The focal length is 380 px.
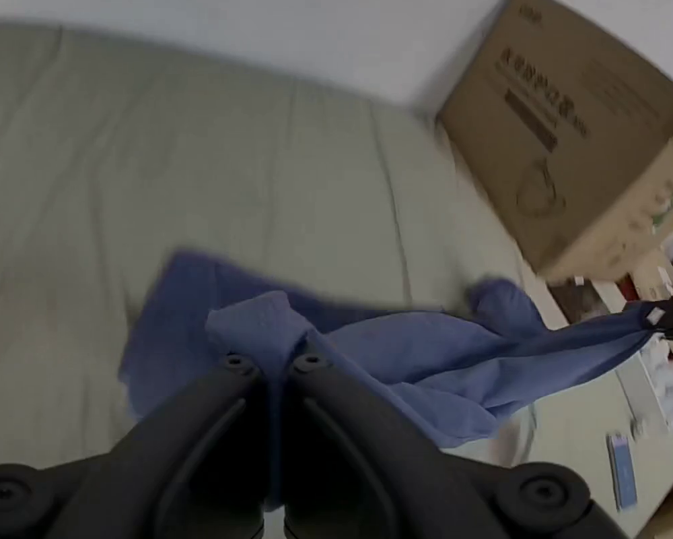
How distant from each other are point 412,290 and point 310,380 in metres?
0.49

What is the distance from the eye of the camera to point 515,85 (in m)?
0.83

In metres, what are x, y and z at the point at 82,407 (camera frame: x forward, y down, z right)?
(0.279, 0.135, -0.213)

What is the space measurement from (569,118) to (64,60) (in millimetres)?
1050

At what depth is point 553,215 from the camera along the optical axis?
2.478 ft

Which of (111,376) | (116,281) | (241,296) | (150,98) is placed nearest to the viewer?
(111,376)

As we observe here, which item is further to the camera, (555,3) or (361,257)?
(555,3)

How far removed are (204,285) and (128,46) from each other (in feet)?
1.98

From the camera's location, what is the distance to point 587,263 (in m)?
0.80

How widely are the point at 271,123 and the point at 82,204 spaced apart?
394mm

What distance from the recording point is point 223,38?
74.0cm

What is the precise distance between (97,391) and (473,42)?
44.66 inches

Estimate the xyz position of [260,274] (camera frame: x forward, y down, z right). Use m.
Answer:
(0.458, 0.007, -0.091)

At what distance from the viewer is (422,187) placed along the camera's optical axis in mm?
771

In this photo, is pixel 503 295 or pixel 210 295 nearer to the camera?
pixel 210 295

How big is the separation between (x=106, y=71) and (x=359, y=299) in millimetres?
597

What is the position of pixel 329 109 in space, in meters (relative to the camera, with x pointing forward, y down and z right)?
(0.809, -0.357, -0.010)

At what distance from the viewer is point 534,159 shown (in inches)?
31.42

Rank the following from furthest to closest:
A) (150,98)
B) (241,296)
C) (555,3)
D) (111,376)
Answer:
(555,3) → (150,98) → (241,296) → (111,376)

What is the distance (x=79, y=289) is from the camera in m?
0.33

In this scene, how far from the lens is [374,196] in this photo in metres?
0.67

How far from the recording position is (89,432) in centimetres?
27.1
